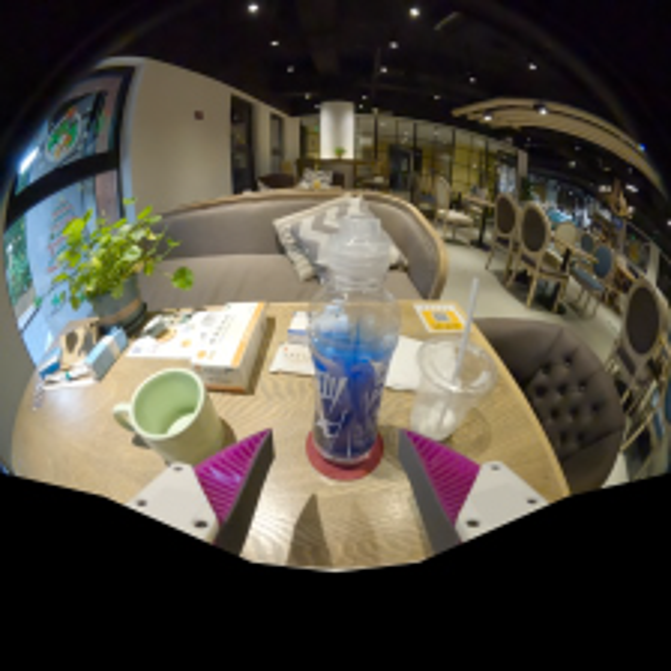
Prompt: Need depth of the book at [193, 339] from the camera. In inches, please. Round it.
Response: about 17 in

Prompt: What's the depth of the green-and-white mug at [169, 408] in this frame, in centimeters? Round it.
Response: about 28 cm

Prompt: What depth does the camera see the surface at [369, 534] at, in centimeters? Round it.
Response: about 20 cm

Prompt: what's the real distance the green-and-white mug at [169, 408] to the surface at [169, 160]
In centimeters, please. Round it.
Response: about 235 cm

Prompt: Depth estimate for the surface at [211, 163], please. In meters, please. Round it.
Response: about 2.24 m

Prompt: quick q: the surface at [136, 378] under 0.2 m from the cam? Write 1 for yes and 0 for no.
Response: 0

